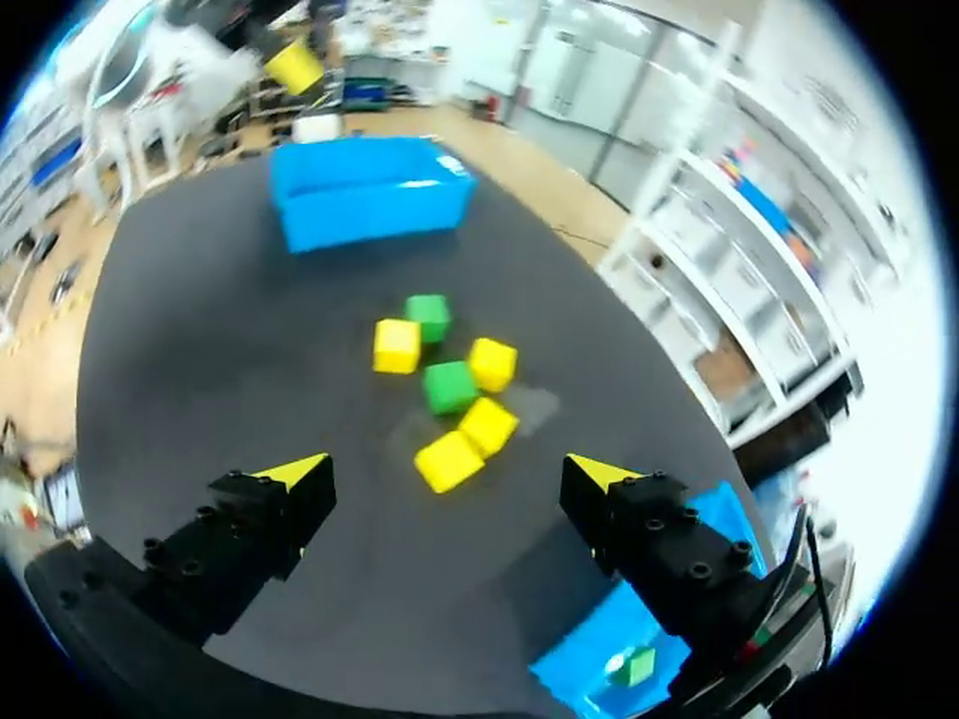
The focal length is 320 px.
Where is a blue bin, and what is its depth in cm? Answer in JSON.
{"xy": [345, 173], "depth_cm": 39.3}
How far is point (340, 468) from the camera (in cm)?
20.1
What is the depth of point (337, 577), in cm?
15.5
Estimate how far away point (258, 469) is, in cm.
18.1
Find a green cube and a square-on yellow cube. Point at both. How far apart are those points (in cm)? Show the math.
Green cube: pixel (447, 382), depth ≈ 23.1 cm
Square-on yellow cube: pixel (397, 336), depth ≈ 24.2 cm
Offset across the image ≈ 5.2 cm
Depth offset = 24.2 − 23.1 = 1.1 cm
Distance = √(offset across the image² + depth offset²) = √(5.2² + 1.1²) = 5.3 cm
